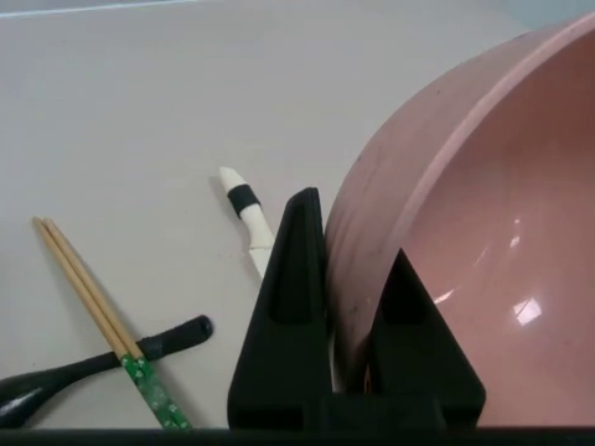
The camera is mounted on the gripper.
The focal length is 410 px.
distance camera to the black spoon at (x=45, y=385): 25 cm.
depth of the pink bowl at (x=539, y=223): 15 cm.
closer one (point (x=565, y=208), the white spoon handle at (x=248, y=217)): Point (x=565, y=208).
